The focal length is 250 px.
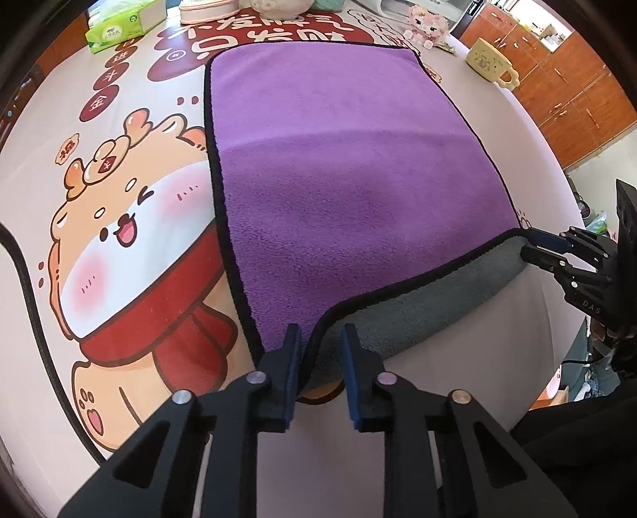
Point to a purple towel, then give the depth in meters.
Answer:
[338,168], 0.160 meters

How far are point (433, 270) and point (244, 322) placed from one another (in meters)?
0.120

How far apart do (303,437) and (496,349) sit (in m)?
0.173

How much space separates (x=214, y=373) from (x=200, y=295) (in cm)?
4.6

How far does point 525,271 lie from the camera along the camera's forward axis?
193mm

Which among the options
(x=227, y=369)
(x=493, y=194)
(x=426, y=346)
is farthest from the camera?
(x=493, y=194)

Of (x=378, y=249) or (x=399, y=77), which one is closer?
(x=378, y=249)

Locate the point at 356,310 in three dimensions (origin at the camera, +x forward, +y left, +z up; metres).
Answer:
(0.127, -0.021, -0.022)

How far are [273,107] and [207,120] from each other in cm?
5.4

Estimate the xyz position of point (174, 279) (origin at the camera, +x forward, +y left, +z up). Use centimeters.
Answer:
(12.7, 8.4, -0.6)

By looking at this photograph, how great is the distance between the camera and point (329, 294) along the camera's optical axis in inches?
5.45

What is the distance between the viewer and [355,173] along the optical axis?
16.2 centimetres

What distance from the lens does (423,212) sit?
0.167m

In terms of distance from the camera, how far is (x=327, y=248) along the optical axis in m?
0.144

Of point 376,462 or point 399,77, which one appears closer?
point 376,462

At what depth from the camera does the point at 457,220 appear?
17.3 centimetres

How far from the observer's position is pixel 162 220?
132 mm

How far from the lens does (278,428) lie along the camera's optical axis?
2.54 inches
